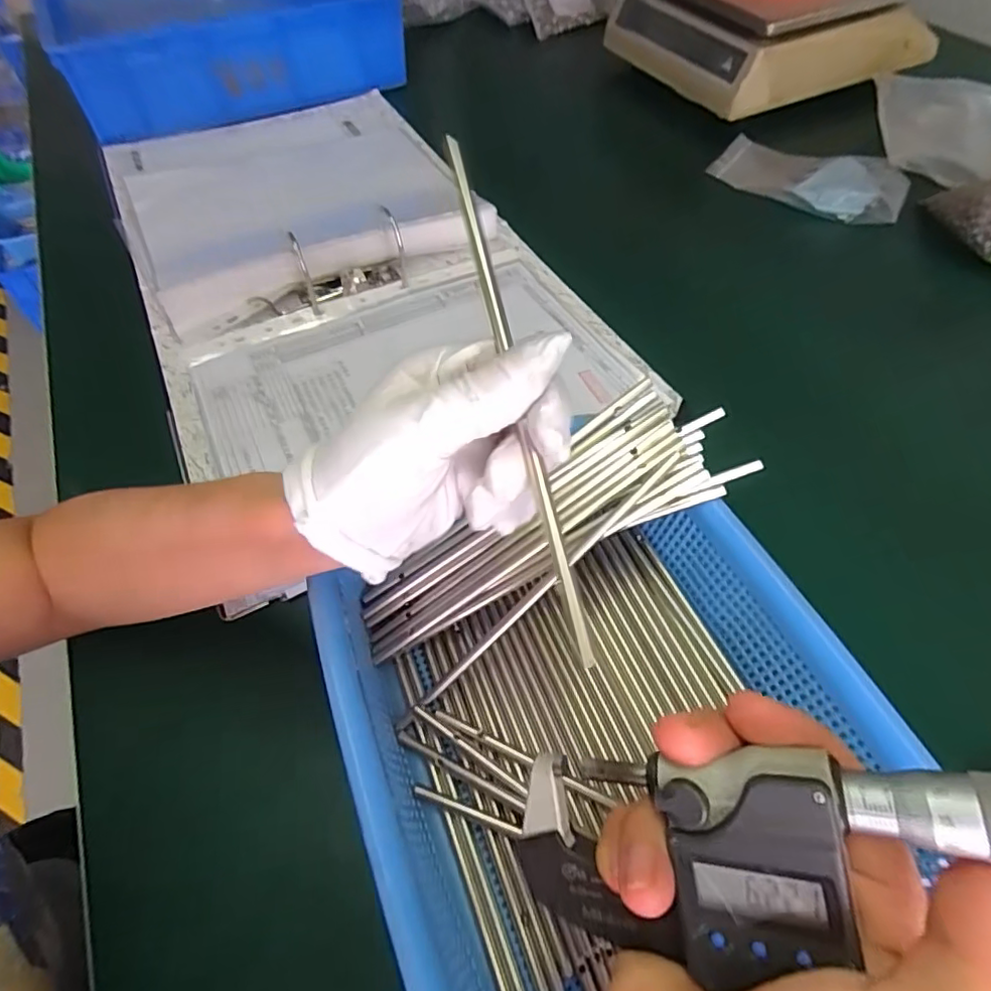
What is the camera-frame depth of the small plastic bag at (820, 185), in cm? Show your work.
Edges: (709, 166), (905, 200)
Physical size across the line of sight: about 20.9 cm
Apparent size = sqrt((905 - 709)^2 + (200 - 166)^2) = 199 px
Focal length: about 580 px
Distance = focal length * physical size / apparent size = 580 * 20.9 / 199 = 60.9 cm
